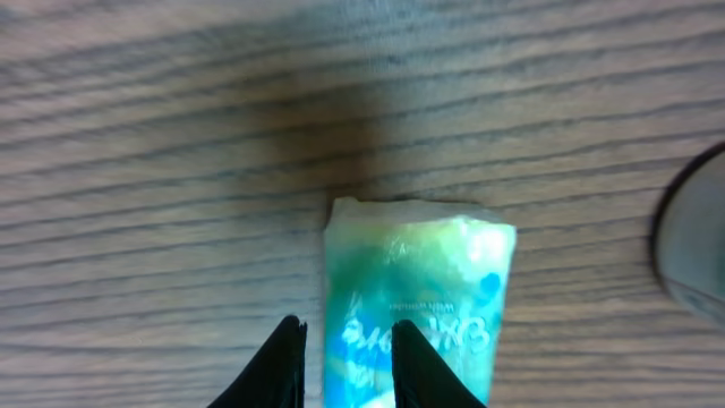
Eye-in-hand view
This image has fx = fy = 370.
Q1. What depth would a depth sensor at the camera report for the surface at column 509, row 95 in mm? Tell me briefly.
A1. Roughly 114 millimeters from the viewpoint.

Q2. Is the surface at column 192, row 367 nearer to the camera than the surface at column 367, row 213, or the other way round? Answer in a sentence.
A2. Pretty sure it's the surface at column 367, row 213.

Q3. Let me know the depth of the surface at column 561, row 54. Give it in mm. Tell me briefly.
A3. 112 millimeters, roughly.

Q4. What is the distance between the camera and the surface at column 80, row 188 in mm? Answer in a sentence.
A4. That's 114 millimeters.

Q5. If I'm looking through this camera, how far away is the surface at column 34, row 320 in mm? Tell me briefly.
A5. Depth: 125 millimeters.

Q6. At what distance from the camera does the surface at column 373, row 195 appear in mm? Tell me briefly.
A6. 120 millimeters.

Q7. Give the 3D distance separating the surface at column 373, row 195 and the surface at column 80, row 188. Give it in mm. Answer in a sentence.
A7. It comes to 92 millimeters.

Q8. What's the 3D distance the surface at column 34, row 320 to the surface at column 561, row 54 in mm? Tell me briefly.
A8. About 194 millimeters.

